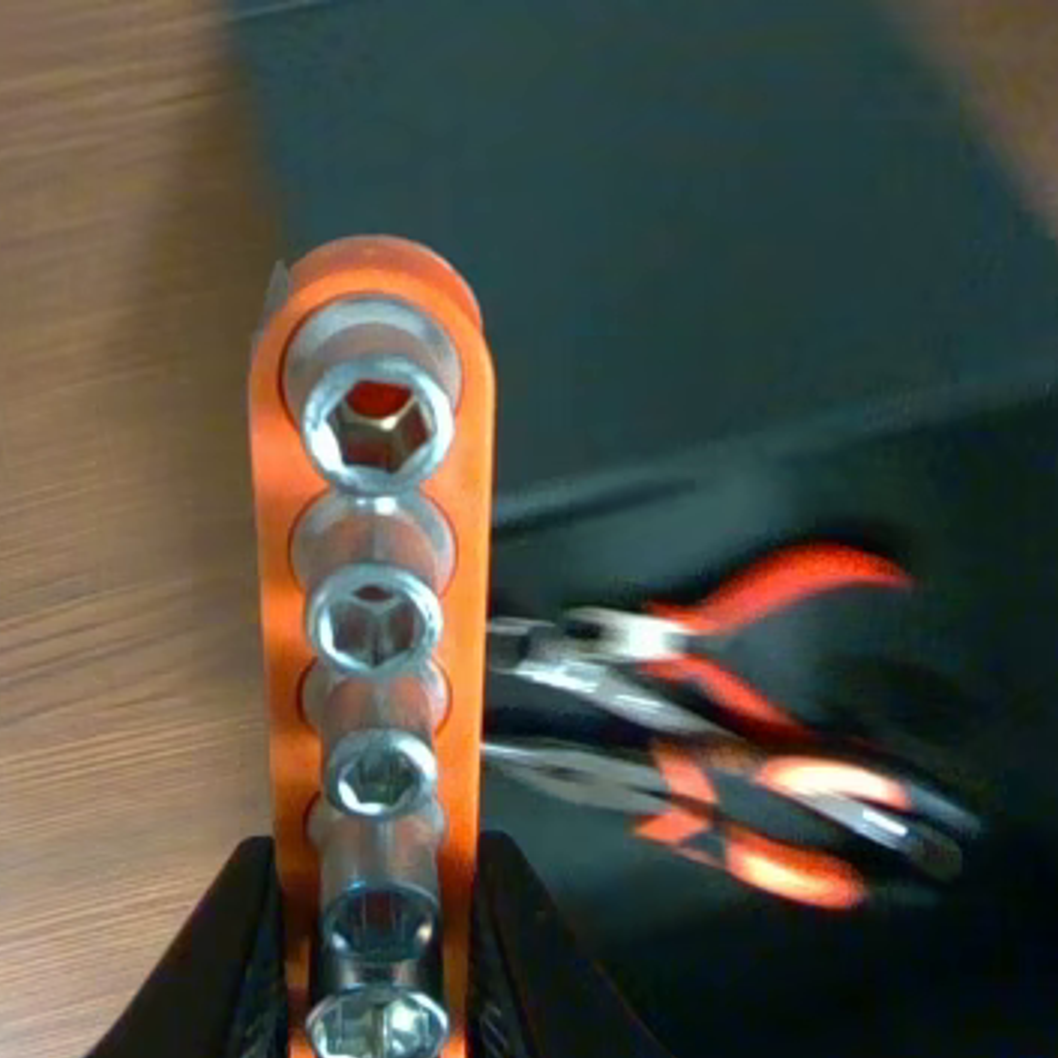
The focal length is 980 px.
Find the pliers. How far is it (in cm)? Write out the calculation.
Pixel: (825, 828)
Opposite edges: (715, 865), (740, 742)
Apparent size = √((740 − 715)² + (865 − 742)²) = 126 px
Physical size ≈ 4.0 cm
Depth = focal length × physical size ÷ apparent size = 980 × 4.0 ÷ 126 = 31.1 cm
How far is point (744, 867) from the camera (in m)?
0.299
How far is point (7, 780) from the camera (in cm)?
29.2
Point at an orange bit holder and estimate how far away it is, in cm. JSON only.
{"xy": [379, 265], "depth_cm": 6.7}
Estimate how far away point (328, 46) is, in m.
0.288
